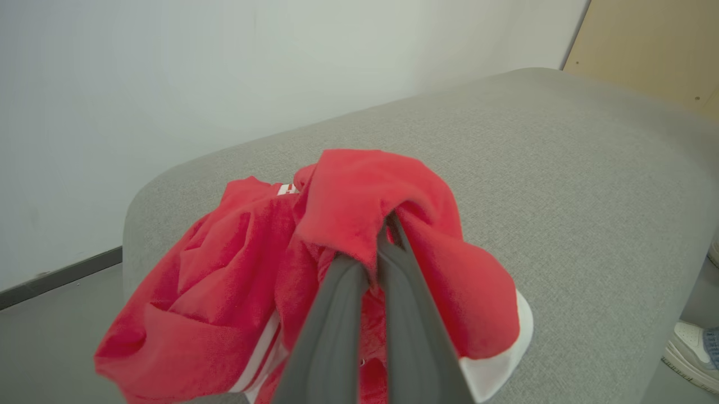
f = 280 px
[INFO] depth reading for the surface at (x=127, y=123): 0.561 m.
[INFO] depth reading for the surface at (x=614, y=118): 0.463 m.
[INFO] depth reading for the surface at (x=229, y=42): 0.567 m.
[INFO] depth reading for the surface at (x=256, y=166): 0.389 m.
[INFO] depth reading for the surface at (x=653, y=326): 0.224 m.
[INFO] depth reading for the surface at (x=68, y=125): 0.511 m.
